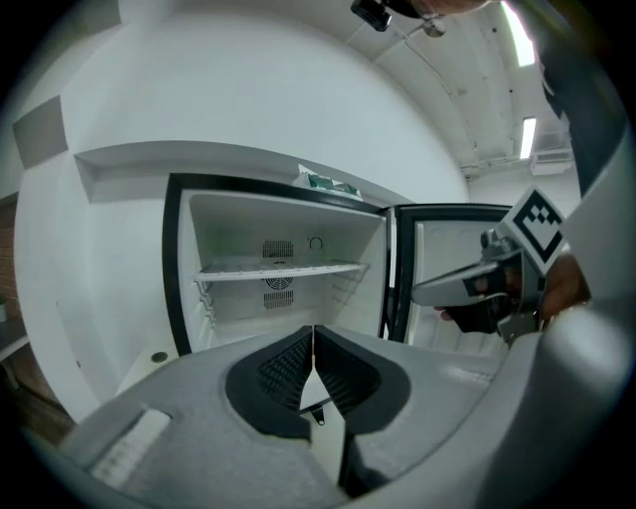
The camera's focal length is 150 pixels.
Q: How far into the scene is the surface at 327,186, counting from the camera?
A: 31.4 centimeters
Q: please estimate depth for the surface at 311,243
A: 47.0 centimeters
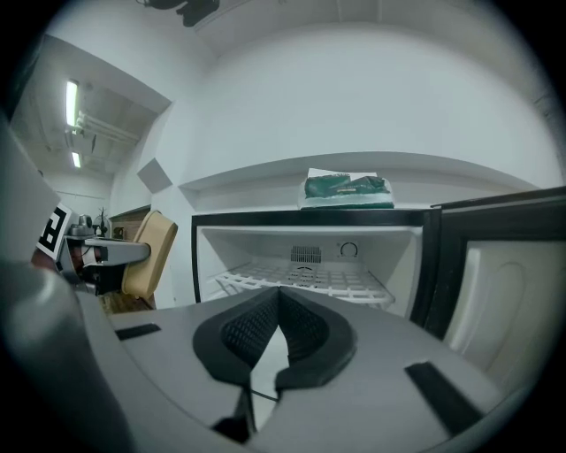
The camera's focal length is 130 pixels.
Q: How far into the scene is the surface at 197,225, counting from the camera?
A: 24.8 centimeters
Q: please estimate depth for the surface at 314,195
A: 22.9 centimeters
